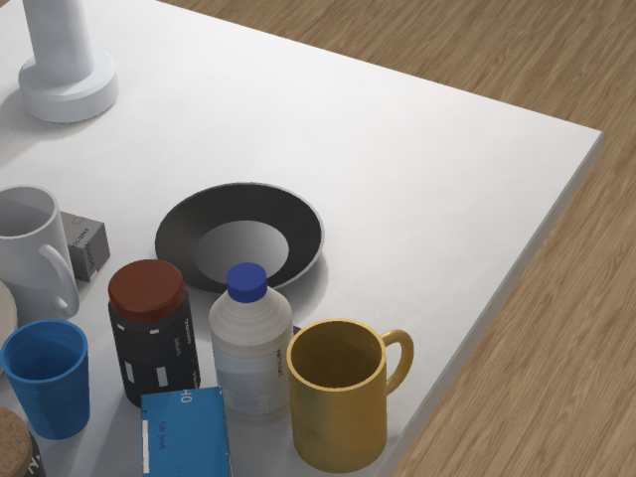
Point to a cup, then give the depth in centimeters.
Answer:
[46,359], 109.5 centimeters

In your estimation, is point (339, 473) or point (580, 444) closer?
point (339, 473)

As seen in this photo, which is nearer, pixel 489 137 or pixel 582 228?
pixel 489 137

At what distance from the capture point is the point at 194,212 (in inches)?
49.58

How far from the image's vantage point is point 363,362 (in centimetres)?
106.2

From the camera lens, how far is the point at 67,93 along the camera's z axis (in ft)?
4.491

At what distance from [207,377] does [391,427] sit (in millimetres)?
159

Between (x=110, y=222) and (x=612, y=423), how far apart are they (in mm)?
892

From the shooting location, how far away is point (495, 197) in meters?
1.281

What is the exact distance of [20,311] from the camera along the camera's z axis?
45.72 inches

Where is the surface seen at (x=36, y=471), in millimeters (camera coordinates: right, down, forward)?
(-193, 159, 945)

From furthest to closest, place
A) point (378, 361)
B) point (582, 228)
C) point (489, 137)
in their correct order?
point (582, 228)
point (489, 137)
point (378, 361)

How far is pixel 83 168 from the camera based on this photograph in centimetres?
133.7

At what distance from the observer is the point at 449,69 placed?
2.511m

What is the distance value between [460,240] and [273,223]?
170 mm

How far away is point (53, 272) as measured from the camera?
3.757 feet

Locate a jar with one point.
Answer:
(152, 329)

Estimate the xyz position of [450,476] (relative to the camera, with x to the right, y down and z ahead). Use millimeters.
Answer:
(176, 315, 1832)

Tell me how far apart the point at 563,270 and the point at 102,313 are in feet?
3.541
